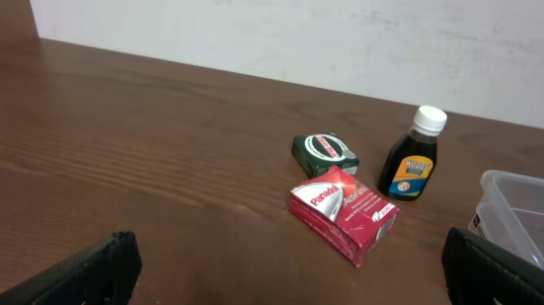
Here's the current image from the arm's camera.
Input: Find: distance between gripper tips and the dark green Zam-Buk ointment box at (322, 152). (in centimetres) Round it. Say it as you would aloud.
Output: Thirty centimetres
